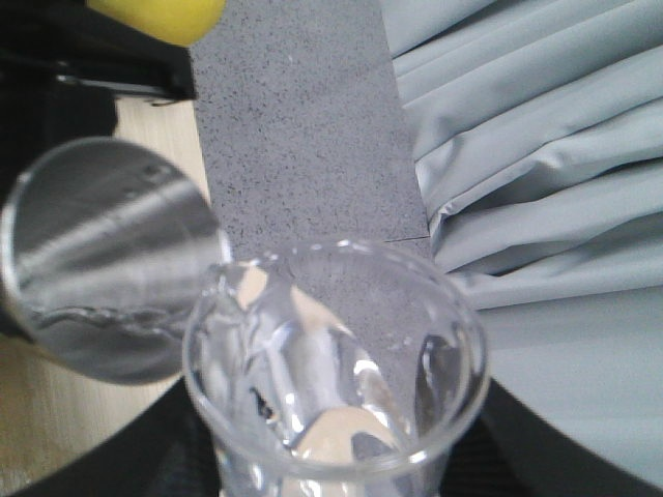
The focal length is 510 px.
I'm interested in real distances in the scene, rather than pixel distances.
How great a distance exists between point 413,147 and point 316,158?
19.2cm

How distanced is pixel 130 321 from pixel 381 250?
0.294ft

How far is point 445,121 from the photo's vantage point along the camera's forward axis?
0.537 meters

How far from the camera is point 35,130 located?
11.8 centimetres

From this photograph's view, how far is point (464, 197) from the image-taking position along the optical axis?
51.6 cm

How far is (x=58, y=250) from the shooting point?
0.335ft

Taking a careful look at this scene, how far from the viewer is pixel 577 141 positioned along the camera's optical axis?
448 mm

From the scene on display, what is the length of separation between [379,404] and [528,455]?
0.057 metres

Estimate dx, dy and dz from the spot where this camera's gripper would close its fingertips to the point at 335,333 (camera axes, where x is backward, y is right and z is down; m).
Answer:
(-0.003, -0.001, -0.009)

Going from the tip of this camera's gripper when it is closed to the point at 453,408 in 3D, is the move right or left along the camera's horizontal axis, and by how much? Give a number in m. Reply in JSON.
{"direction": "right", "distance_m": 0.021}

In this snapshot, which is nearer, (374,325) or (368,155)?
(374,325)

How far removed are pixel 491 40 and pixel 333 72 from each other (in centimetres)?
17.1

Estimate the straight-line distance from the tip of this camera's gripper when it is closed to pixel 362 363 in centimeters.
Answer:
1.1

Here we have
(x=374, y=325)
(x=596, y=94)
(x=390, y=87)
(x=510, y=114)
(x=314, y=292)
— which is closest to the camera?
(x=314, y=292)

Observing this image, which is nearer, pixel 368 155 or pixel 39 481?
pixel 39 481

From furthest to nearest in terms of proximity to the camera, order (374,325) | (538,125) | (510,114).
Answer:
(510,114) > (538,125) > (374,325)

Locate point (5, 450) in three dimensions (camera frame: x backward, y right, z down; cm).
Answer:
(-17.3, -11.2, 7.3)

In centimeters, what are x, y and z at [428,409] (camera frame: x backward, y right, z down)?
(-11.0, 2.0, 3.7)

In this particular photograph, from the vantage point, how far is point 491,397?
86 mm

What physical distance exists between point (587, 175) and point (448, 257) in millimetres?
155

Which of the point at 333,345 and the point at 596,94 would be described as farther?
the point at 596,94

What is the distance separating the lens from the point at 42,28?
0.127 meters

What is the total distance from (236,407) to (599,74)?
1.539ft

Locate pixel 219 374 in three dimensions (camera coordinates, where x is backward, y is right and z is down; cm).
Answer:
(-9.6, -2.2, 2.6)

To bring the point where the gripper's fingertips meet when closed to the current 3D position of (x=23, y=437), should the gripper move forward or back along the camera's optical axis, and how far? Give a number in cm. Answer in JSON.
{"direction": "forward", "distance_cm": 6.1}

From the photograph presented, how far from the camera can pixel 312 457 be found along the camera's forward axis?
0.120 m

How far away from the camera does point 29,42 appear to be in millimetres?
131
